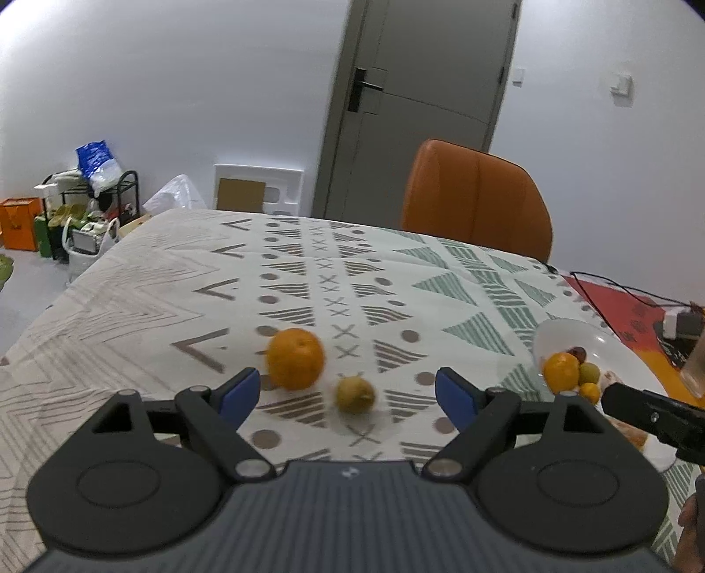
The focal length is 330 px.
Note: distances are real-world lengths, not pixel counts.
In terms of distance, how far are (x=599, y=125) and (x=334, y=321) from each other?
1.225m

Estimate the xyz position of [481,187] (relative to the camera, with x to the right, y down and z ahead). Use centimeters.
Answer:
(34.1, -27.6, 76.5)

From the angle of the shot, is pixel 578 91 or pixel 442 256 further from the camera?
pixel 578 91

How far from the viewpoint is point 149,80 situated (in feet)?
3.776

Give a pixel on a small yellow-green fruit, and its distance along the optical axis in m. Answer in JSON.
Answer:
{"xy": [355, 393], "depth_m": 0.200}

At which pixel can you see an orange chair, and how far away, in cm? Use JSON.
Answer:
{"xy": [478, 199], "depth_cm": 77.3}

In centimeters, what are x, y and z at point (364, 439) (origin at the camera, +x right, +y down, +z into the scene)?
(1.0, 9.2, 19.4)

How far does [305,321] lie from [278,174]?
142.3 centimetres

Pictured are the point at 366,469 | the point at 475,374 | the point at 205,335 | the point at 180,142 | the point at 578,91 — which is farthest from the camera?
the point at 180,142

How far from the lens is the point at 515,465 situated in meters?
0.055

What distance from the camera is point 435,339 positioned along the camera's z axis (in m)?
0.290

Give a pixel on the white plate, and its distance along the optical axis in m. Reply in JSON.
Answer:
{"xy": [569, 333], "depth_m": 0.292}

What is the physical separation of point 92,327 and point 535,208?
0.939 metres

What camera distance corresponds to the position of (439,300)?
34.9cm

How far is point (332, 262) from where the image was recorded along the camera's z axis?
1.229 feet

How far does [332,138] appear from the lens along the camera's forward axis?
1470mm

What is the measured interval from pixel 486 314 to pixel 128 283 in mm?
380

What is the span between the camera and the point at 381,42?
3.991ft

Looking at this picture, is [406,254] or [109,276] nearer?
[109,276]

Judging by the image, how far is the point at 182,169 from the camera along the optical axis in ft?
4.734
